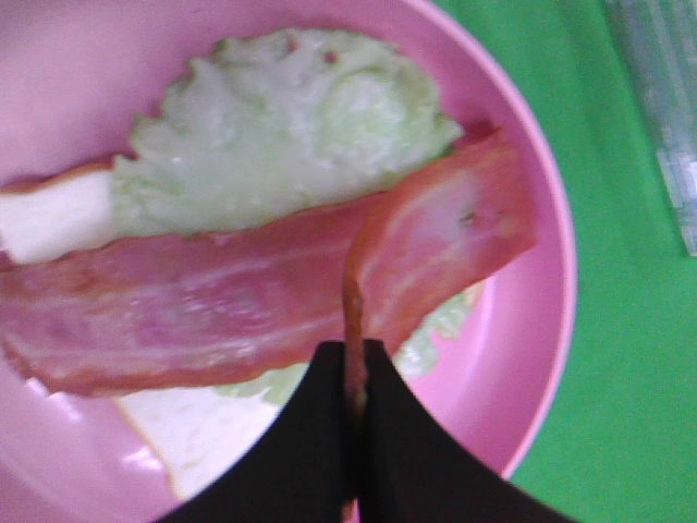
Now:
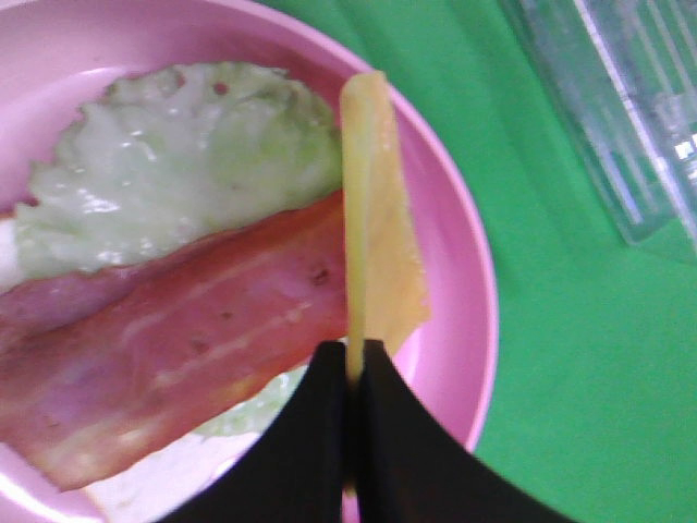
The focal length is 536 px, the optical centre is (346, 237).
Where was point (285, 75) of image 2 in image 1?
[395, 51]
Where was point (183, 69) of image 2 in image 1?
[296, 33]
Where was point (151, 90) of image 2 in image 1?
[262, 53]
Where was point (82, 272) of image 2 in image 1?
[179, 234]
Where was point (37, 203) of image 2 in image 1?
[137, 157]
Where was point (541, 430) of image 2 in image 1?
[582, 430]
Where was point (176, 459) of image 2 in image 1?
[246, 427]
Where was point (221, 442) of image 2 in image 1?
hidden
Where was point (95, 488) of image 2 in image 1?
[163, 449]
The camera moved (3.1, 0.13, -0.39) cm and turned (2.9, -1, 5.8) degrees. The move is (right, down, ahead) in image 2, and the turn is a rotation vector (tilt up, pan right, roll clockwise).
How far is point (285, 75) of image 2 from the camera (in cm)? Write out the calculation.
Match in image 1: (395, 51)
Lens distortion: small
With the camera's turn undone = (395, 51) rotated by (-2.9, 1, -5.8) degrees = (386, 76)
Disparity in x = 386 - 285 = 101 px
Pixels from centre = 386 - 346 = 40 px
Depth = (focal length * move right - pixels from centre * move ahead) / disparity = (536 * 3.1 - 40 * (-0.39)) / 101 = (1661.6 - (-15.6)) / 101 = 1677.2 / 101 = 16.6 cm
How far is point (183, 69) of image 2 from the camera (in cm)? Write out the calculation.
Match in image 1: (296, 33)
Lens distortion: small
With the camera's turn undone = (296, 33) rotated by (-2.9, 1, -5.8) degrees = (288, 69)
Disparity in x = 288 - 183 = 105 px
Pixels from centre = 288 - 346 = -58 px
Depth = (focal length * move right - pixels from centre * move ahead) / disparity = (536 * 3.1 - (-58) * (-0.39)) / 105 = (1661.6 - 22.62) / 105 = 1638.98 / 105 = 15.6 cm
